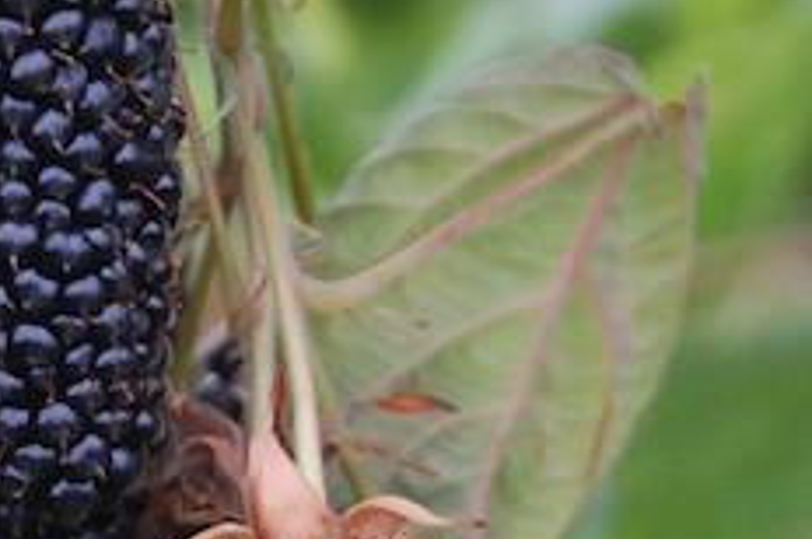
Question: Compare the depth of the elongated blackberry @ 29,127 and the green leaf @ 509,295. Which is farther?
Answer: green leaf

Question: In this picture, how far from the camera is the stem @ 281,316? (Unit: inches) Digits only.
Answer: 14

